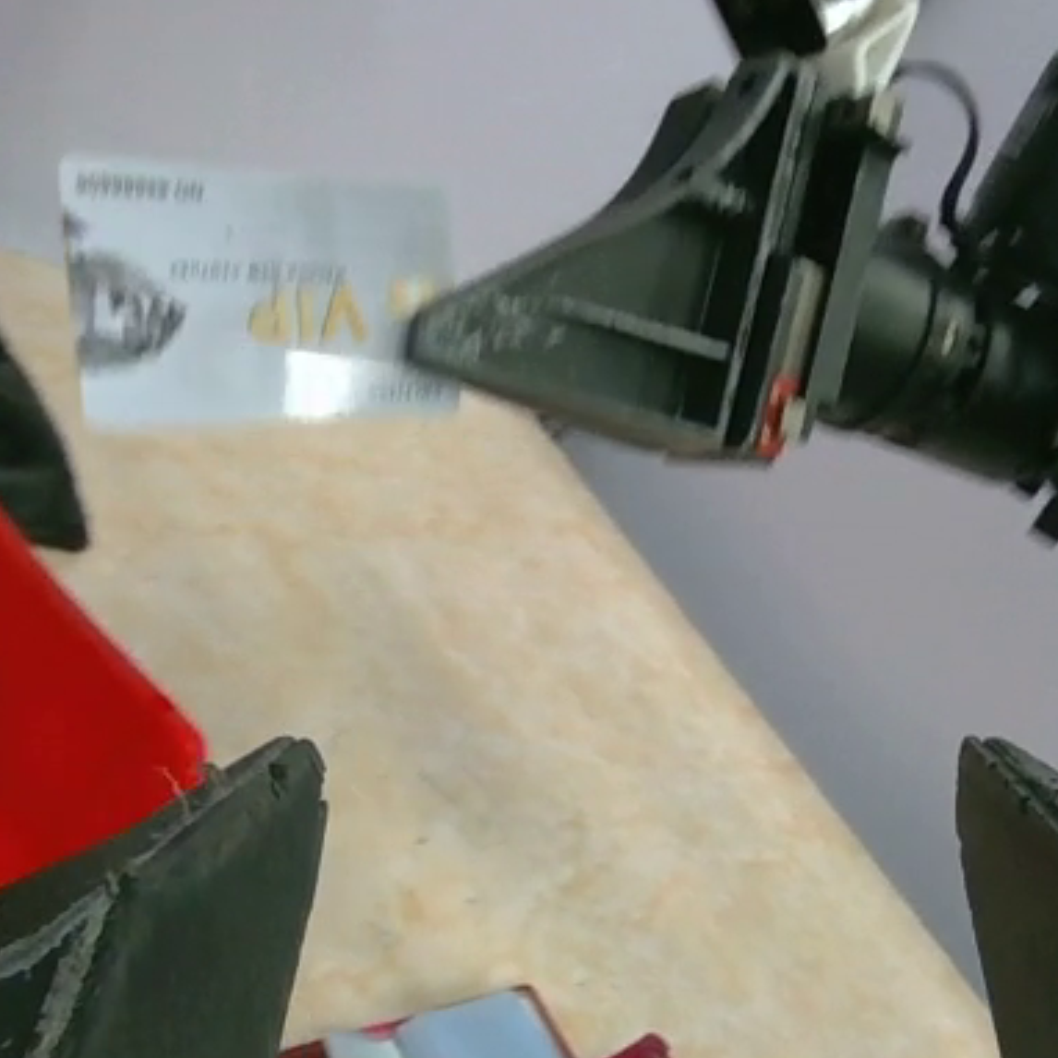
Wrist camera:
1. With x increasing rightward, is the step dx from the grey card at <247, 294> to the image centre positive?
yes
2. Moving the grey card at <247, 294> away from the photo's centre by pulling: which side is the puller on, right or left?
left
